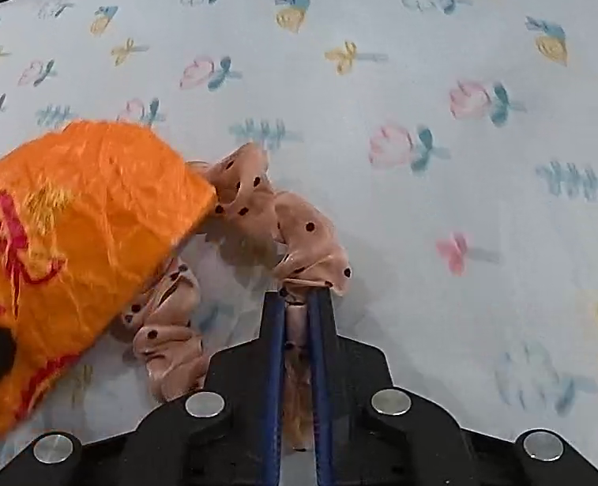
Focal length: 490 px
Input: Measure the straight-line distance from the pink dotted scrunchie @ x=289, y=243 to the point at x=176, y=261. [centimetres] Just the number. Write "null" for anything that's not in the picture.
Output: 3.3
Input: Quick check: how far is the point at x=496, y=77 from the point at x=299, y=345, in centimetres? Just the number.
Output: 10.6
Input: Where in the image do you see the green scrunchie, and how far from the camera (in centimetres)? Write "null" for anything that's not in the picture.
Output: null
